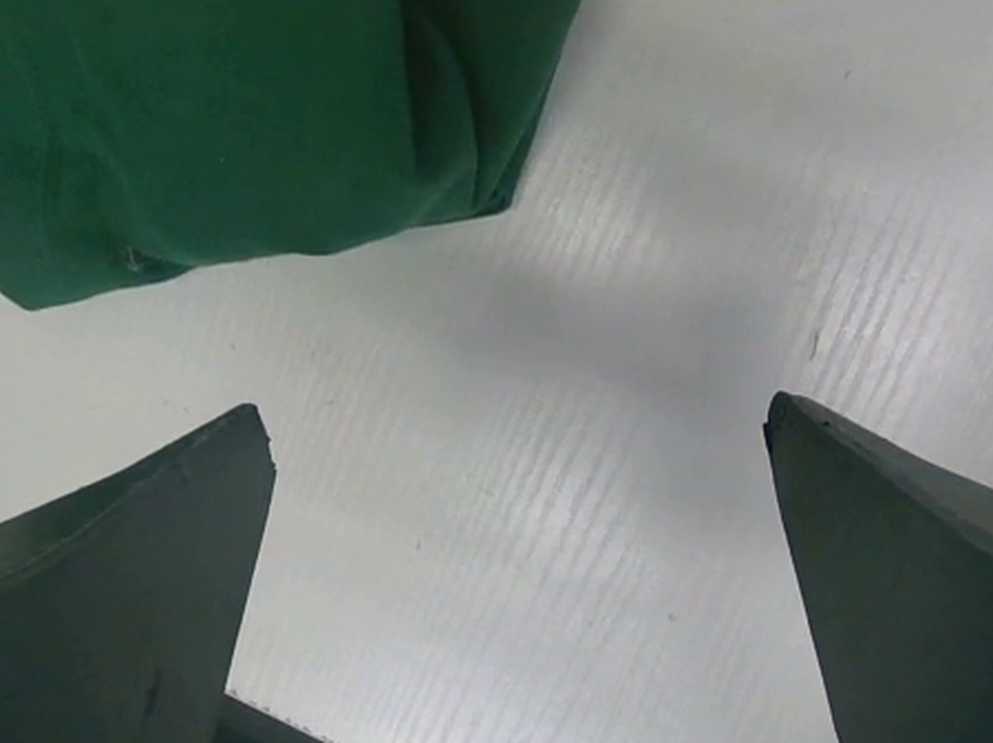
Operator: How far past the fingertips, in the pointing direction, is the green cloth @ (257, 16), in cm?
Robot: 8 cm
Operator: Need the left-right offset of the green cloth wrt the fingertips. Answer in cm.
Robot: left 6 cm
